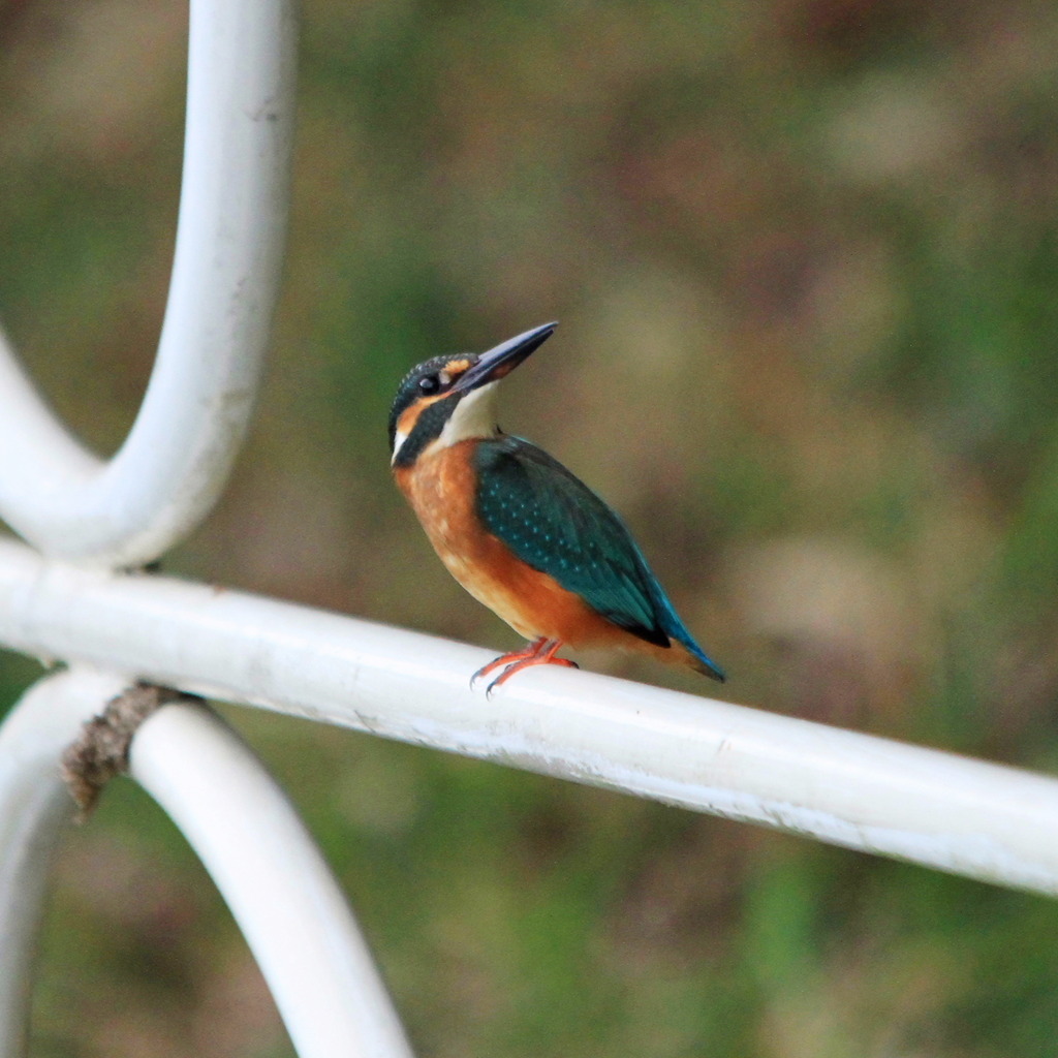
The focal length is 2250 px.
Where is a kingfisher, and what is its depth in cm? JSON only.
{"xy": [523, 523], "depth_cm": 62.2}
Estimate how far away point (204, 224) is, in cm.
51.9
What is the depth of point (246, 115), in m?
0.50
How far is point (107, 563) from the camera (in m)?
0.56
